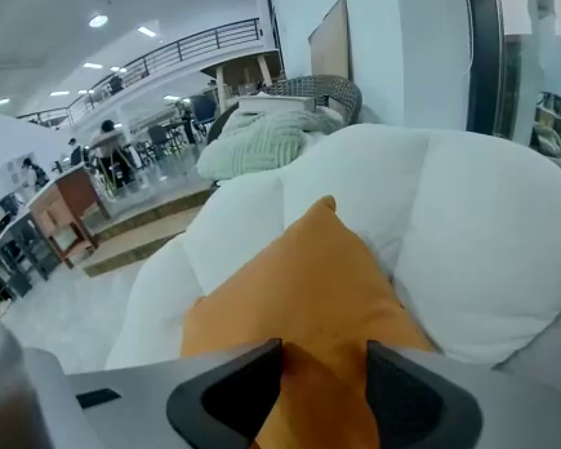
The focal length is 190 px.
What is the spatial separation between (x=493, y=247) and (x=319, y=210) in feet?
0.582

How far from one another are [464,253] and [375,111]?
22.84 inches

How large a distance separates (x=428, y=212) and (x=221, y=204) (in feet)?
1.183

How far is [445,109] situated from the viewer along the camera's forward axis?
0.383m

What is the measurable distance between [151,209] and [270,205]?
1.392 m

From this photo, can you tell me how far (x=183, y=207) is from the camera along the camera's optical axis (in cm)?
138.9

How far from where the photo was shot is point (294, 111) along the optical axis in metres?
0.449

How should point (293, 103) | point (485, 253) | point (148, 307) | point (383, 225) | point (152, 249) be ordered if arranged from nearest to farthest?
point (485, 253) < point (383, 225) < point (148, 307) < point (293, 103) < point (152, 249)

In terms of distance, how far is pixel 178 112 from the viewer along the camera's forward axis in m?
4.833

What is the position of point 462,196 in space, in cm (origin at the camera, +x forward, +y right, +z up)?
(15.4, 19.3, 3.6)

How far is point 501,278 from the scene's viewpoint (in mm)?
105

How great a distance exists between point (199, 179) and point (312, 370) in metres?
1.671

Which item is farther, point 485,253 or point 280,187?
point 280,187

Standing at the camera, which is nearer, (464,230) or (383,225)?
(464,230)

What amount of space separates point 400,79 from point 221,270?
602mm

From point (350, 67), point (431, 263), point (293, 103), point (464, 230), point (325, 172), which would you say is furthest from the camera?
point (350, 67)

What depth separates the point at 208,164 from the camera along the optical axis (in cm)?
54.9

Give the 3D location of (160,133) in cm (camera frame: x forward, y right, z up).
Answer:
(396.8, -268.6, 200.9)

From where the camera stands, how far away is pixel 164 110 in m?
4.820

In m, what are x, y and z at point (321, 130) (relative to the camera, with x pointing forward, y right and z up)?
(0.504, 0.105, 0.259)

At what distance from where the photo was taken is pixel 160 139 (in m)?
4.002

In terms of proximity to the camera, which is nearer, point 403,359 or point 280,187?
point 403,359

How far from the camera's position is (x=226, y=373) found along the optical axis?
6.5cm
